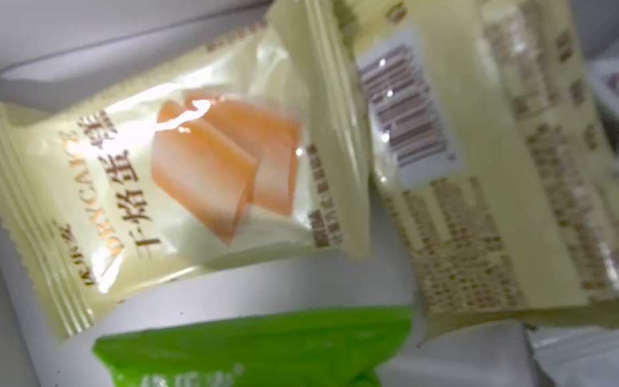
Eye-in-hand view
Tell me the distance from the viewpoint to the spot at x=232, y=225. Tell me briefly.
10.0 centimeters, roughly.
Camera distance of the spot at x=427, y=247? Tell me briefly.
The spot at x=427, y=247 sits about 10.3 centimeters away.
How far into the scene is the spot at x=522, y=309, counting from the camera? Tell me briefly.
Approximately 9.7 centimeters.
